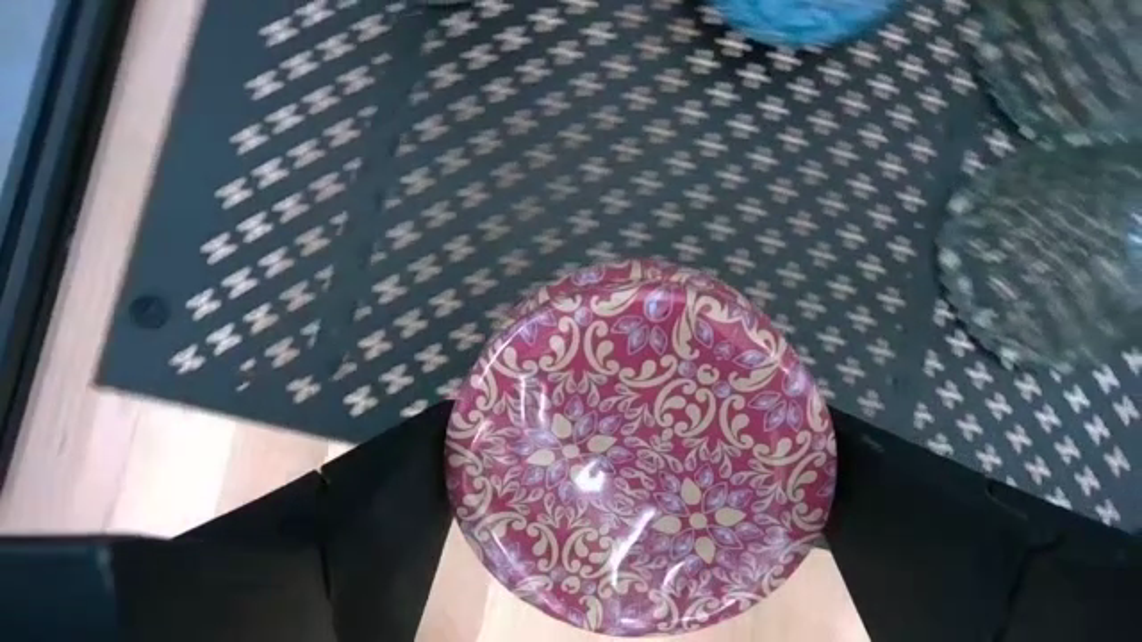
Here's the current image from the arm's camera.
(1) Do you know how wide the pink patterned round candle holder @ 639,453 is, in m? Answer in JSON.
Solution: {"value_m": 0.060}
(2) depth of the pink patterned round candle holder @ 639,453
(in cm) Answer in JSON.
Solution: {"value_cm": 9.0}
